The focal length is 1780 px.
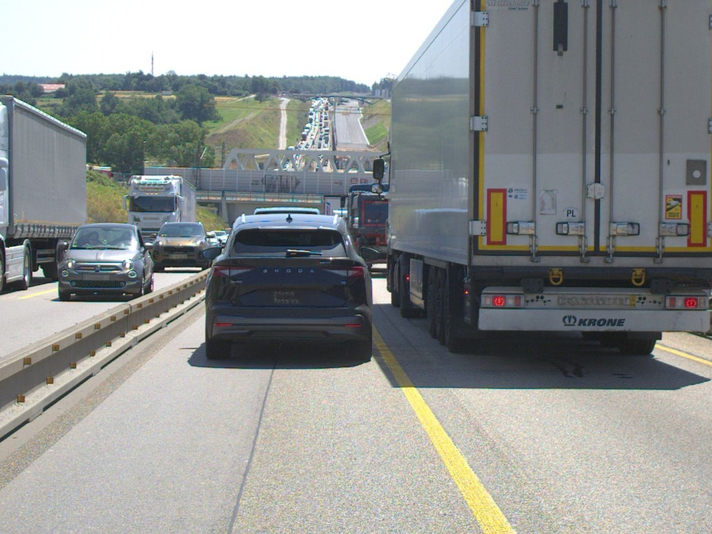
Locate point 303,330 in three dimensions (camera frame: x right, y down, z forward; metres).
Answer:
(-0.54, 0.64, 18.12)

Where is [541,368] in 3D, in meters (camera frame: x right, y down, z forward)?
(1.92, 1.05, 18.54)

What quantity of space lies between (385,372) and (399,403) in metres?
3.12

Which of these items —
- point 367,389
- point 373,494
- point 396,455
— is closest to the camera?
point 373,494

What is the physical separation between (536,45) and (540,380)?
3.25 meters

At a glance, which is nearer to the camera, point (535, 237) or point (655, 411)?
point (655, 411)

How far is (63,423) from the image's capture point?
13.1 m

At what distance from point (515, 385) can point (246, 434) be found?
4.55m

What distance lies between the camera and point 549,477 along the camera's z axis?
10699 millimetres

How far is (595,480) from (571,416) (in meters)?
3.56

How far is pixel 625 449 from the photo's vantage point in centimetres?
1213

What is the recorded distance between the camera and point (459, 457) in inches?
450

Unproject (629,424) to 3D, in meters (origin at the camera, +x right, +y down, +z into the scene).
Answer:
(2.04, 1.17, 13.37)

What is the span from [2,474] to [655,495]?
3823 millimetres

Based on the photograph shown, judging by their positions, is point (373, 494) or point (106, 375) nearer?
point (373, 494)

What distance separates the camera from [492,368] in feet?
61.2

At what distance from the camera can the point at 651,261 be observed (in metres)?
17.6

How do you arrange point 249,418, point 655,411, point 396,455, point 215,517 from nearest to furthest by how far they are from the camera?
point 215,517
point 396,455
point 249,418
point 655,411

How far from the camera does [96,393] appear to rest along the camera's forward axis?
15367mm

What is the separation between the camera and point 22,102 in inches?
1456

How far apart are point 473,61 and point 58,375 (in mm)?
6766

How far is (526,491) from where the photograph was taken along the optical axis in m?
10.1

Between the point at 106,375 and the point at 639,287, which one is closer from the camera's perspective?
the point at 106,375
